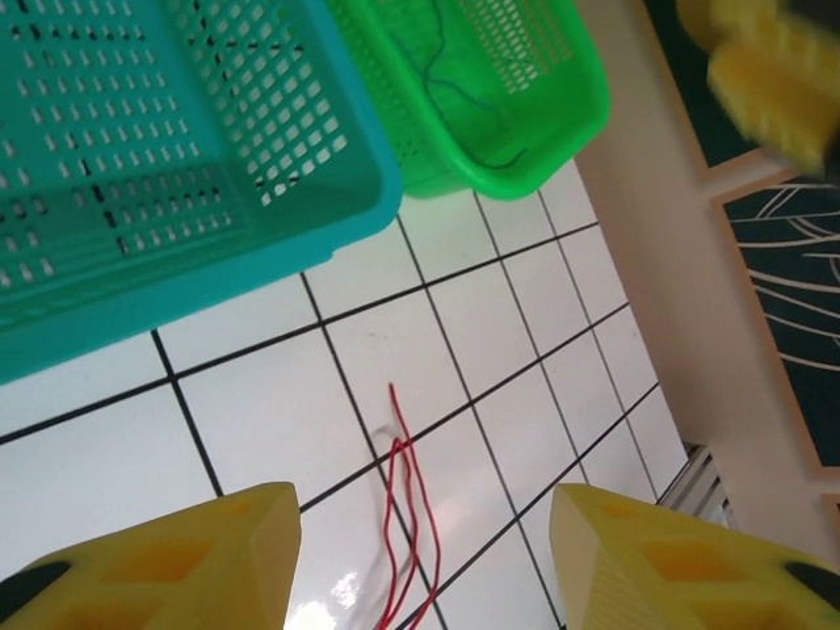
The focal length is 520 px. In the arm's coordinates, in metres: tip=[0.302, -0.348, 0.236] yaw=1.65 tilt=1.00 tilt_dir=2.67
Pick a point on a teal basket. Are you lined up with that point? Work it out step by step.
Teal basket: pixel (193, 145)
Where the gripper would land if lowered straight down: (136, 500)
Gap right in the picture ≈ -0.005 m, after correcting for the viewing angle (in raw pixels, the point is right of the landing spot)
Gap up in the picture ≈ 0.204 m
Picture right, in the arm's axes = (cos(yaw), sin(yaw)) = (cos(1.65), sin(1.65)) = (-0.079, 0.997)
Picture up, in the arm's axes = (-sin(yaw), cos(yaw)) = (-0.997, -0.079)
Move = gap right × picture right + gap up × picture up = -0.005 × (-0.079, 0.997) + 0.204 × (-0.997, -0.079) = (-0.203, -0.021) m
Target = tip + move = (0.302, -0.348) + (-0.203, -0.021) = (0.099, -0.369) m
Length of the move = √((-0.203)² + (-0.021)²) = 0.204 m
Lined up (within 0.02 m)? 0.204 ≥ 0.02, so no
